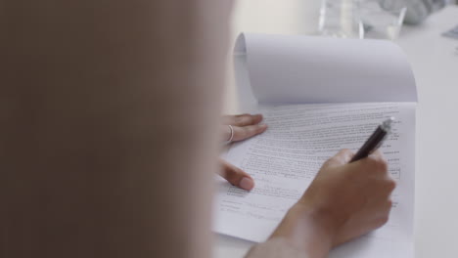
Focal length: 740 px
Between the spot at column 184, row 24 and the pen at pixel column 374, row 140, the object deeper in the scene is the pen at pixel column 374, row 140.
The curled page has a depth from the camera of 0.920 m.
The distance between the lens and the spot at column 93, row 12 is 0.436 m.
